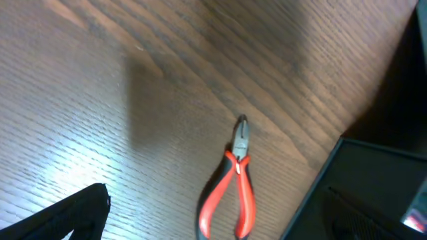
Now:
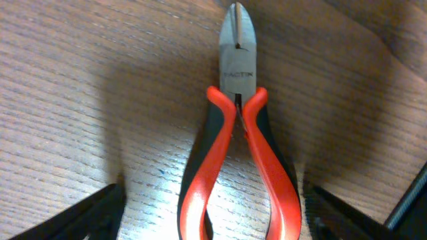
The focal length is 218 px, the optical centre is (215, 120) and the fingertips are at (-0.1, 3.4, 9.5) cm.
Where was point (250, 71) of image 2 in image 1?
[245, 147]
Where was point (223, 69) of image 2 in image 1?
[235, 145]
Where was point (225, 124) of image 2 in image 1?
[232, 168]
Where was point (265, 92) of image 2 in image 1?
[250, 158]
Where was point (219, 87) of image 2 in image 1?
[231, 151]
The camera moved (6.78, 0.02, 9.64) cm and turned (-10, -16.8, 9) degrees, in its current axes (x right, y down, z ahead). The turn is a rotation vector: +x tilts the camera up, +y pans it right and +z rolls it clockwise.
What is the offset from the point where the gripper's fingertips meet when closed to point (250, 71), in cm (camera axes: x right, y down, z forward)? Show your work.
In image 1: (245, 147)
Lens distortion: small
Corrected for the turn = (245, 147) rotated by (10, 16.8, -9) degrees = (316, 99)
Parallax in x = 316 - 250 = 66 px
Pixels from centre = 316 - 215 = 101 px
Depth = (focal length · move right - pixels from centre · move ahead) / parallax = (218 · 6.78 - 101 · 9.64) / 66 = (1478.04 - 973.64) / 66 = 504.4 / 66 = 7.6 cm
Right of the camera = (x - centre x) · depth / focal length = (250 - 215) · 7.6 / 218 = 1.2 cm
Down from the camera = (y - centre y) · depth / focal length = (71 - 120) · 7.6 / 218 = -1.7 cm
Offset = (right, down, depth) - fingertips = (1.2, -1.7, 7.6) - (-0.1, 3.4, 9.5) = (1.3, -5.1, -1.9) cm
If I closed now, would that point be between the fingertips? no
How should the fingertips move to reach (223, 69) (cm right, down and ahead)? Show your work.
In image 1: (235, 145)
Lens distortion: small
Corrected for the turn = (235, 145) rotated by (10, 16.8, -9) degrees = (304, 98)
Parallax in x = 304 - 223 = 81 px
Pixels from centre = 304 - 215 = 89 px
Depth = (focal length · move right - pixels from centre · move ahead) / parallax = (218 · 6.78 - 89 · 9.64) / 81 = (1478.04 - 857.96) / 81 = 620.08 / 81 = 7.7 cm
Right of the camera = (x - centre x) · depth / focal length = (223 - 215) · 7.7 / 218 = 0.3 cm
Down from the camera = (y - centre y) · depth / focal length = (69 - 120) · 7.7 / 218 = -1.8 cm
Offset = (right, down, depth) - fingertips = (0.3, -1.8, 7.7) - (-0.1, 3.4, 9.5) = (0.4, -5.2, -1.8) cm
If I closed now, would that point be between the fingertips? no
